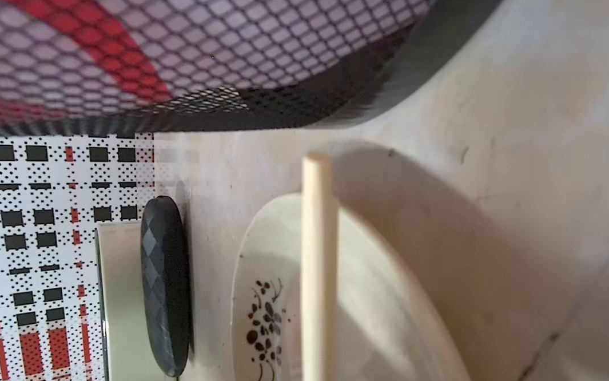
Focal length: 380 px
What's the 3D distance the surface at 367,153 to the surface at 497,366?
Approximately 6.5cm
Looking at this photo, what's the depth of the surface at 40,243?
Approximately 53.1cm
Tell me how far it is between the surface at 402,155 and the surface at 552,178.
Approximately 4.0cm
